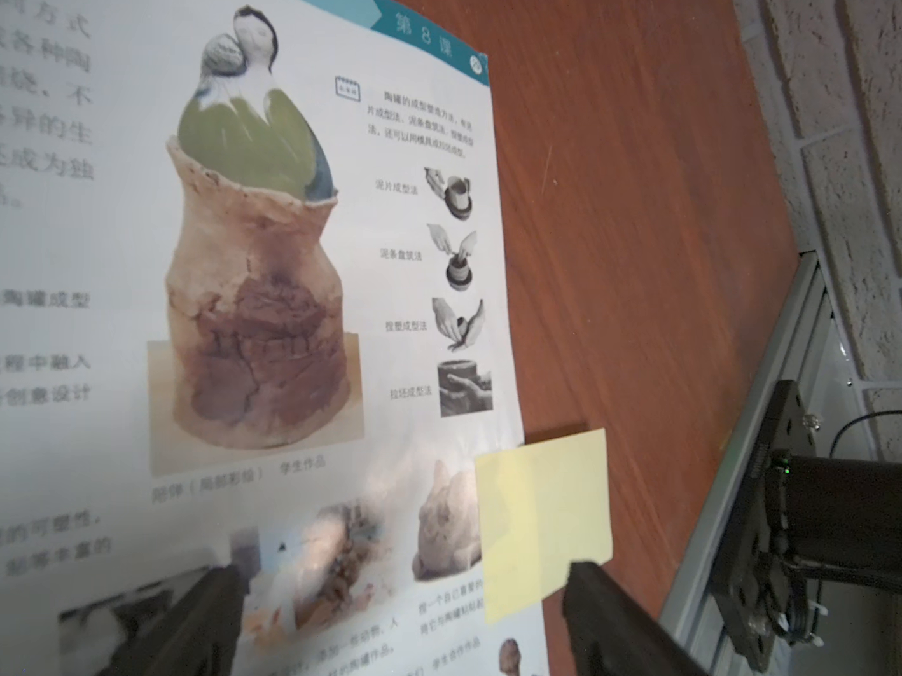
Does the hand's line of travel pass the sticky note at a distance of 1.7 inches or less? Reply YES or NO. Answer: NO
My fingers vs the open book: how far apart, left to right (inches)? Leave out the unit. Use signs: + is right. Answer: -3.0
how about the open book, up or down from the gripper axis in the gripper cam? Answer: up
Along the gripper's forward direction, how far do the fingertips have left to the sticky note (inches)? Leave out the unit. Answer: 1.9
